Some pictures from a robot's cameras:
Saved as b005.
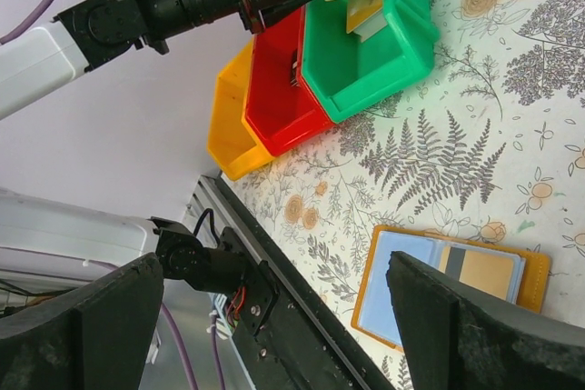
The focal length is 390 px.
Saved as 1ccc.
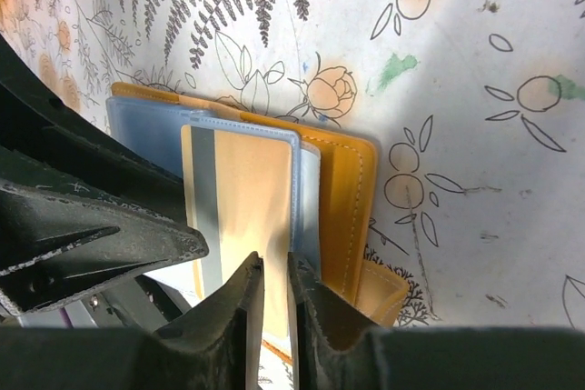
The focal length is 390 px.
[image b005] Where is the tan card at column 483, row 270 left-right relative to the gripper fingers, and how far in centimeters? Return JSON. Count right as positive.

{"right_cm": 15.0}

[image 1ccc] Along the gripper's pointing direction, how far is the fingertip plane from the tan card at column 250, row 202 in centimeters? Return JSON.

{"estimate_cm": 1.6}

